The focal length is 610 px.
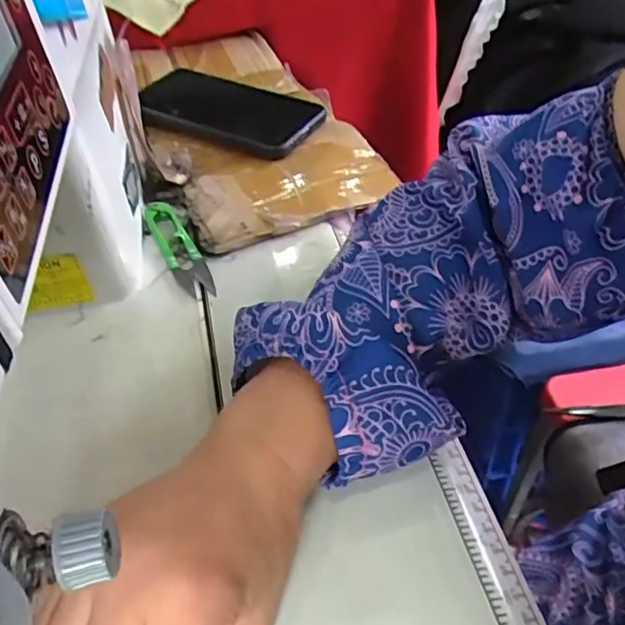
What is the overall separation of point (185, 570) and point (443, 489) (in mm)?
134

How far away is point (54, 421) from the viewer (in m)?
0.321

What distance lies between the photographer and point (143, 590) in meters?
0.187

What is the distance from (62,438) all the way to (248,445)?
0.127 metres

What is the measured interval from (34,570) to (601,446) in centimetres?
57.6

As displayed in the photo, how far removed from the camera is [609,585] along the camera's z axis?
1.297ft

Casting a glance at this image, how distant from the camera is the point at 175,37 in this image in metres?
0.621

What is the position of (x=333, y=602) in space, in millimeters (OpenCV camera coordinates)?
(8, 117, 245)

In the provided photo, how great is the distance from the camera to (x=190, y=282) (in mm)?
390

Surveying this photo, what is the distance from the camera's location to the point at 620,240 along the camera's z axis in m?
0.267

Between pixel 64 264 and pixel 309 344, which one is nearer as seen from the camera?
pixel 309 344

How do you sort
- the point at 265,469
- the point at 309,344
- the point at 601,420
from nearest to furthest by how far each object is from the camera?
the point at 265,469 < the point at 309,344 < the point at 601,420

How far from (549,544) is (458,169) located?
311 mm

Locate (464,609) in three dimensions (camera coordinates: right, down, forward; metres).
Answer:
(0.060, 0.118, 0.240)

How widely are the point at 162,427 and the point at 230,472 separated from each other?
103 millimetres

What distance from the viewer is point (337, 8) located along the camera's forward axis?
0.643 m

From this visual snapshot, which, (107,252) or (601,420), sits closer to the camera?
(107,252)

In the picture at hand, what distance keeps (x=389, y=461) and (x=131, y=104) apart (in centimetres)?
32.5

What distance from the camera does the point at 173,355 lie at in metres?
0.347

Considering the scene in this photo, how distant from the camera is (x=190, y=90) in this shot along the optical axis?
0.532m

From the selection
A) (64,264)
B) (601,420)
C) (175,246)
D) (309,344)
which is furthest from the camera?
(601,420)

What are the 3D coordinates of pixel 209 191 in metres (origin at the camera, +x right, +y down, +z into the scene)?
(-0.076, -0.089, 0.446)

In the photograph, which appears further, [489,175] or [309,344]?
[489,175]
